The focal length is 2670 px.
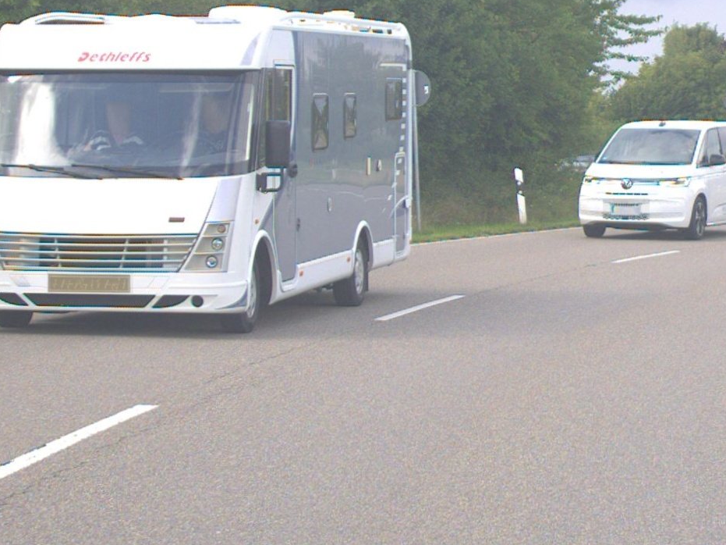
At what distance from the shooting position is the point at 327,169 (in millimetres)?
22657

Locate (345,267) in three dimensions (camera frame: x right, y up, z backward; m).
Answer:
(-0.15, 0.04, -23.44)

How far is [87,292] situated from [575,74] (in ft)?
108

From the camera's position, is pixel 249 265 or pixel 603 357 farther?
pixel 249 265

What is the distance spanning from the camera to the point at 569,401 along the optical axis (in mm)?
16103

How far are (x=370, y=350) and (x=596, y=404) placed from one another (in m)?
3.79

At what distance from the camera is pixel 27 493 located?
11.5 m

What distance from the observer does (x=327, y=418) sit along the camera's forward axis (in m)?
15.0

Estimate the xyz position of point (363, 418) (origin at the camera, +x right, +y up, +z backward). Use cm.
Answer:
(0, -80, -1490)

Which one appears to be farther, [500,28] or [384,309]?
[500,28]

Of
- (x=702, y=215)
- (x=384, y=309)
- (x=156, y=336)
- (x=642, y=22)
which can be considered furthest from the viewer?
(x=642, y=22)

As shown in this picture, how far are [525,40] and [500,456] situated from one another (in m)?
39.3

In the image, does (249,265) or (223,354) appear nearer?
(223,354)

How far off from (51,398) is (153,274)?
5811mm

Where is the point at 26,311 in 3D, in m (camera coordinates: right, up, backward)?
(-2.87, -0.33, -23.00)

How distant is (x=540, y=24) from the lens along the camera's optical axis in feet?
181

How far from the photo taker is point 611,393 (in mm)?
16638

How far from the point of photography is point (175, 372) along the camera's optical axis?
1745 centimetres

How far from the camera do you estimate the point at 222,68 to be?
2176 centimetres

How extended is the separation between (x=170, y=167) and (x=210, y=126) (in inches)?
141

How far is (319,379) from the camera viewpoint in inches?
678

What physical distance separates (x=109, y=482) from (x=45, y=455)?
39.4 inches

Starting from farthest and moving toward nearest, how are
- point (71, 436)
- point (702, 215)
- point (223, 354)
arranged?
point (702, 215) → point (223, 354) → point (71, 436)
